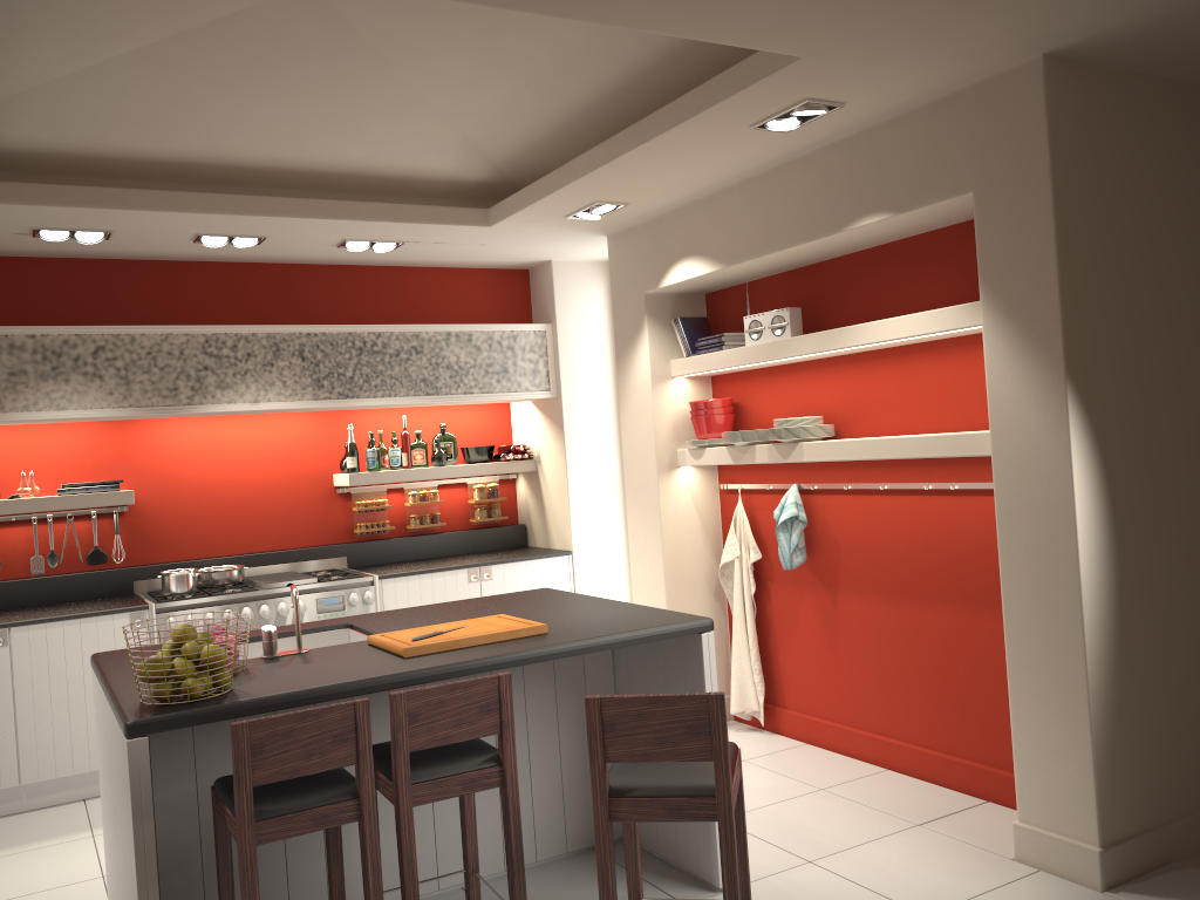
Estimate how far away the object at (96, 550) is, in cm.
636.9
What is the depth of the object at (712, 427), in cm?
606.4
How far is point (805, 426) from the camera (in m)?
5.377
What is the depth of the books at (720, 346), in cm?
589.8
